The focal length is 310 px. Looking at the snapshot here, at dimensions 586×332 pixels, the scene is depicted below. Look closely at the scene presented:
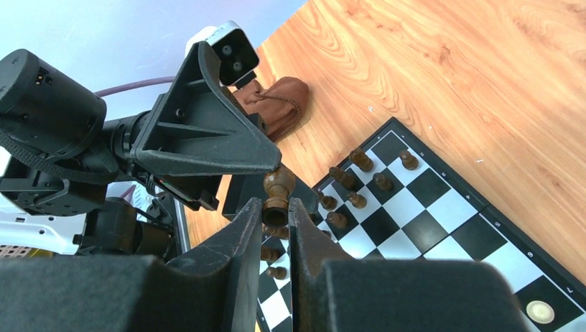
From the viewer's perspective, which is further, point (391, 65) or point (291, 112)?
point (291, 112)

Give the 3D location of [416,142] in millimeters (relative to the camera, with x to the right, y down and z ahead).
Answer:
(136, -26, 341)

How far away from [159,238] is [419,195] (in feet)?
1.317

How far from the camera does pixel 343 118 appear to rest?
0.427 metres

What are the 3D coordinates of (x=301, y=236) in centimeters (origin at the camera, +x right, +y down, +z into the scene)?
(0.2, 2.1, 9.4)

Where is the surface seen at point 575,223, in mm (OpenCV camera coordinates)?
(233, 48, 256)

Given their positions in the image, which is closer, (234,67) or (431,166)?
(234,67)

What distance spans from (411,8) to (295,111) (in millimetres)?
215

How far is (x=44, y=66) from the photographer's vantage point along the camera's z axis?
0.201m

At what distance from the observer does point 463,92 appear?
34.7cm

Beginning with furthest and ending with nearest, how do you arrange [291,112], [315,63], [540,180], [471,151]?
[315,63]
[291,112]
[471,151]
[540,180]

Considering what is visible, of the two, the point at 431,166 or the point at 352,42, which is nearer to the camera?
the point at 431,166

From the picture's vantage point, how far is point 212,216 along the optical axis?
50.3 centimetres

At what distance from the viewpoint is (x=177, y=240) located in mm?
517

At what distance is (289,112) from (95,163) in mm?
268

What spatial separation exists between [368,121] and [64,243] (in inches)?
16.55

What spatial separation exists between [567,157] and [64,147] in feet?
1.354

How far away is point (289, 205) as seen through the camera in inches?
5.20

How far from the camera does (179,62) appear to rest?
2.042ft

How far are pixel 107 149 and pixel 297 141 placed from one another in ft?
0.866

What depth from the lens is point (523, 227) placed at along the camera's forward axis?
27.4 centimetres

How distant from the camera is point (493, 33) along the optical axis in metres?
0.352

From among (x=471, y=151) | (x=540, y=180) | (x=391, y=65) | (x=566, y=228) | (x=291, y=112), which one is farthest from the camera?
(x=291, y=112)
